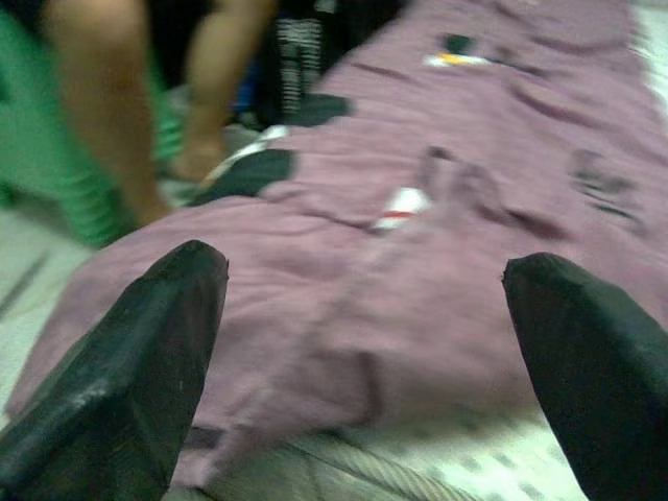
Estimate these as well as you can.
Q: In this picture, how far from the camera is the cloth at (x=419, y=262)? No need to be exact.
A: I'd estimate 7 inches.
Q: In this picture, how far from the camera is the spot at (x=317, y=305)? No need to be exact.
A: I'd estimate 8 inches.
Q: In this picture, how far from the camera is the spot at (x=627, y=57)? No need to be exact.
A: I'd estimate 26 inches.
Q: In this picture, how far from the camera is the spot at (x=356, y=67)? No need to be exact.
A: I'd estimate 23 inches.
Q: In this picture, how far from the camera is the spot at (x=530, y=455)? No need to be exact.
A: I'd estimate 8 inches.
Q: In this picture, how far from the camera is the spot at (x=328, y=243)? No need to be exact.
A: I'd estimate 11 inches.
